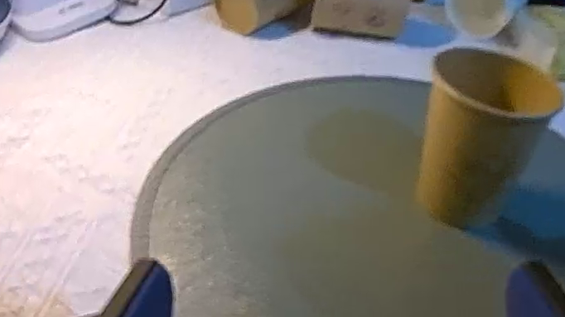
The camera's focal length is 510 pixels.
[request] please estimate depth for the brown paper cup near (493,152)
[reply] 23.7 centimeters or so.
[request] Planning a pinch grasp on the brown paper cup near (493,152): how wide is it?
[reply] 5.6 centimeters wide.
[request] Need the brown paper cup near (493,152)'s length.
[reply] Best guess, 9.5 centimeters.
